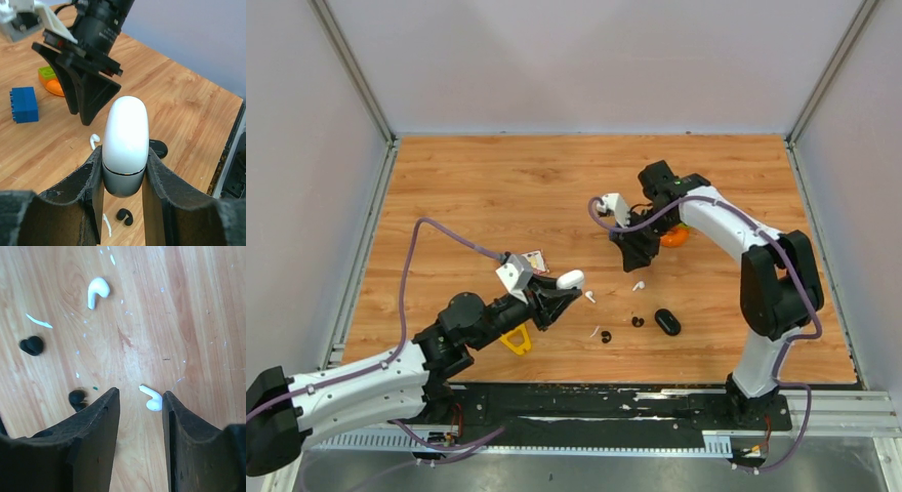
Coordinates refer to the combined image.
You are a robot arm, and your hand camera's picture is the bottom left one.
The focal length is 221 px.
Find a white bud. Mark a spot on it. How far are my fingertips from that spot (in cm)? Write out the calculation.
Where the fingertips would meet: pixel (140, 394), depth ≈ 14.9 cm
White bud: pixel (152, 401), depth ≈ 22.4 cm
Forward = object depth - fingertip depth = 22.4 - 14.9 = 7.5 cm
Right of the fingertips ≈ 1.0 cm
Down from the fingertips ≈ 1.7 cm
Distance = √(forward² + right² + down²) = √(7.5² + 1.0² + 1.7²) = 7.8 cm
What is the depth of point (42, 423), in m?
0.279
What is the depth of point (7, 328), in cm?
25.3
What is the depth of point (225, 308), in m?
0.190
